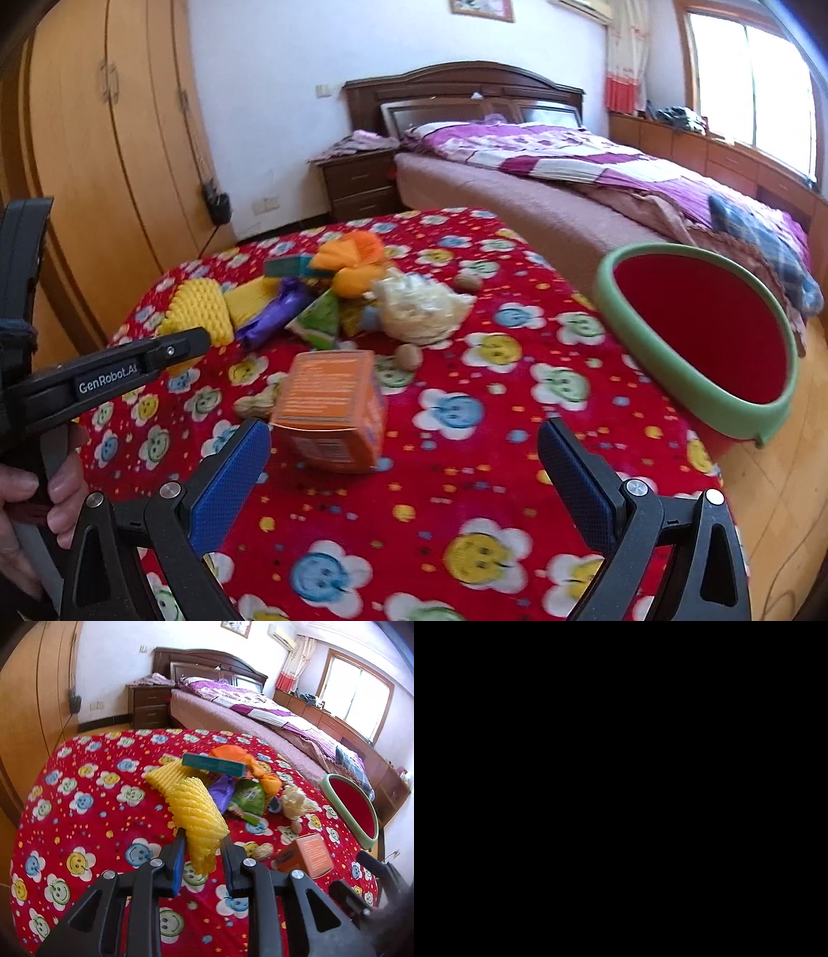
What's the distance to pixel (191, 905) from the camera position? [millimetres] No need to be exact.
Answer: 115 mm
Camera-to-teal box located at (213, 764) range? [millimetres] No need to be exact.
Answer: 203 mm
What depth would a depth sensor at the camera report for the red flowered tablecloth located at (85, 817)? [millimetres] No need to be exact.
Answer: 152 mm
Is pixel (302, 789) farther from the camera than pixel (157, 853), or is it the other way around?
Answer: Pixel (302, 789)
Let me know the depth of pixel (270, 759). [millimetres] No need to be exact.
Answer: 351 mm
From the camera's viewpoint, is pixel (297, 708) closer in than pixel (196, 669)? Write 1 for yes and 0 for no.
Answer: 0
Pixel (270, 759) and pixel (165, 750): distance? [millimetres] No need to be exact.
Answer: 237 mm
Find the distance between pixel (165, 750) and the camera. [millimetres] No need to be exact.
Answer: 290 mm
